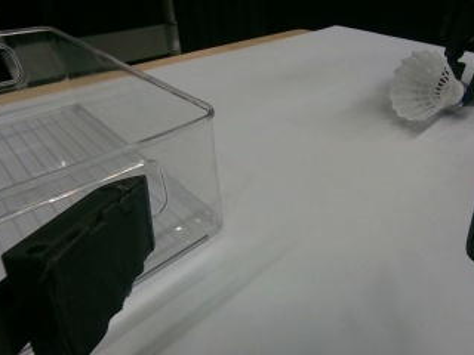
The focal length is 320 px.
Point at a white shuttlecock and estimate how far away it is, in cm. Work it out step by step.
Location: (427, 89)
Edge pixels: (403, 59), (438, 111)
Size in pixels = sqrt((438 - 403)^2 + (111 - 59)^2) = 63 px
True size: about 6.1 cm
Depth = focal length * true size / size in pixels = 320 * 6.1 / 63 = 31.0 cm
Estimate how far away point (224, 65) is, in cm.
45.3
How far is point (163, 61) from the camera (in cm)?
52.4
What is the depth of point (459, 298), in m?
0.166
